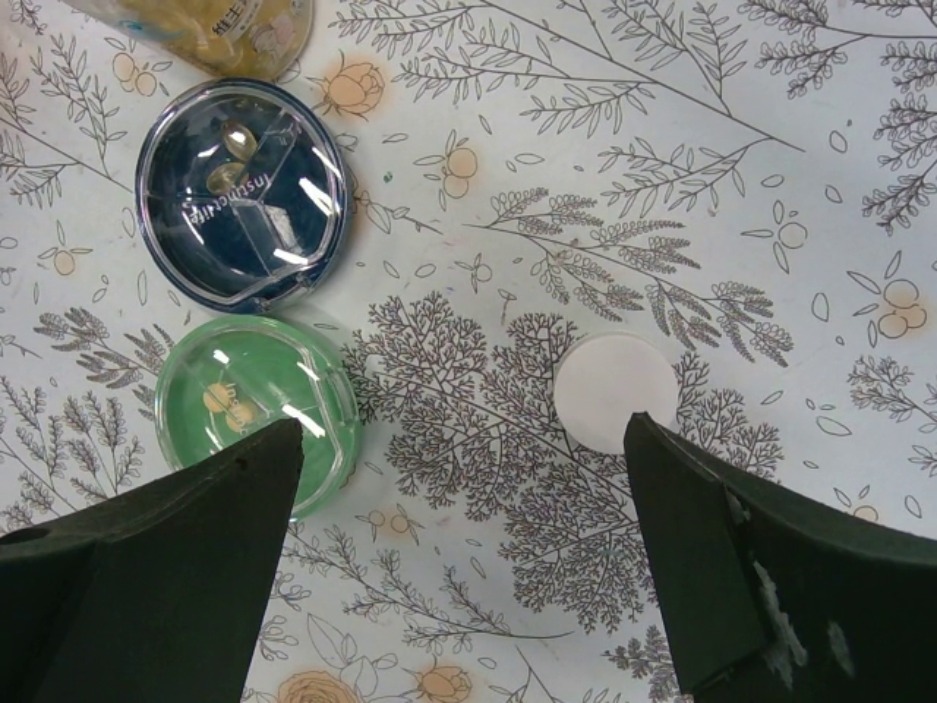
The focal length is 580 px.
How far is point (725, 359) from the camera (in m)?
0.185
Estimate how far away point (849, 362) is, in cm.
17.9
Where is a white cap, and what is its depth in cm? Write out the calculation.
Pixel: (612, 377)
Edges: (561, 422), (664, 358)
Apparent size = sqrt((664 - 561)**2 + (422 - 358)**2) = 121 px
Physical size ~ 3.8 cm
Distance from the camera = focal length * physical size / apparent size = 580 * 3.8 / 121 = 18.2 cm
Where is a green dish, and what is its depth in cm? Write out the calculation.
Pixel: (242, 372)
Edges: (162, 368), (360, 446)
Apparent size = sqrt((360 - 162)**2 + (446 - 368)**2) = 213 px
Physical size ~ 7.5 cm
Distance from the camera = focal length * physical size / apparent size = 580 * 7.5 / 213 = 20.4 cm
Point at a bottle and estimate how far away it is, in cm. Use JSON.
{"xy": [232, 37], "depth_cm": 16.3}
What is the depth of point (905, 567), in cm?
5.5
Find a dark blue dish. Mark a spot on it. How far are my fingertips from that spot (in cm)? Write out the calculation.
Where the fingertips would meet: at (463, 432), depth ~ 14.9 cm
Dark blue dish: at (242, 245), depth ~ 19.2 cm
Forward = object depth - fingertip depth = 19.2 - 14.9 = 4.3 cm
Right of the fingertips ~ -7.5 cm
Down from the fingertips ~ -5.7 cm
Straight-line distance = sqrt(forward**2 + right**2 + down**2) = sqrt(4.3**2 + (-7.5)**2 + (-5.7)**2) = 10.4 cm
